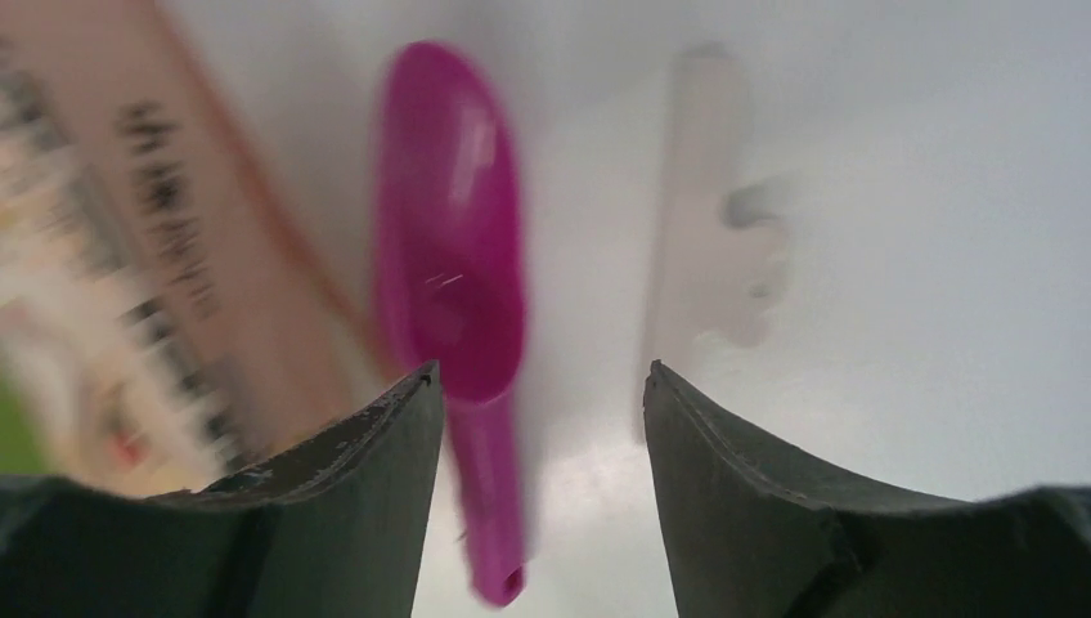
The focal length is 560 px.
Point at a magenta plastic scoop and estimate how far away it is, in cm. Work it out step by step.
Location: (448, 260)
Endpoints: (381, 324), (524, 324)
Apparent span = 524 − 381 = 143 px
Real span ≈ 5.0 cm
Distance = focal length × real span ÷ apparent span = 560 × 5.0 ÷ 143 = 19.6 cm
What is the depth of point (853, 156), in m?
0.19
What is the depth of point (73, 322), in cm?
17.9
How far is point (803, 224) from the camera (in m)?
0.20
